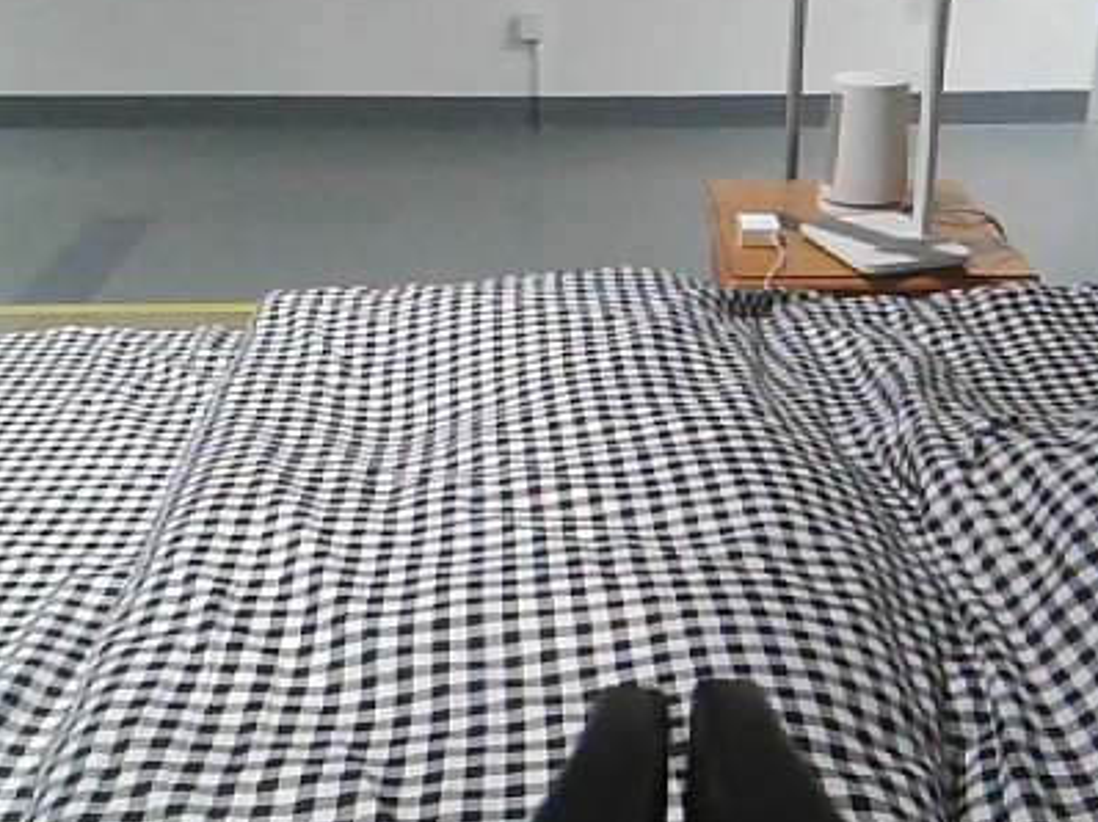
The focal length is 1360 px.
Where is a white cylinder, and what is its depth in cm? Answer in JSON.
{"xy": [875, 103], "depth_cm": 187.6}
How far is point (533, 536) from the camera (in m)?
0.926
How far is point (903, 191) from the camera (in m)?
1.957
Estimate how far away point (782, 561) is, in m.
0.884
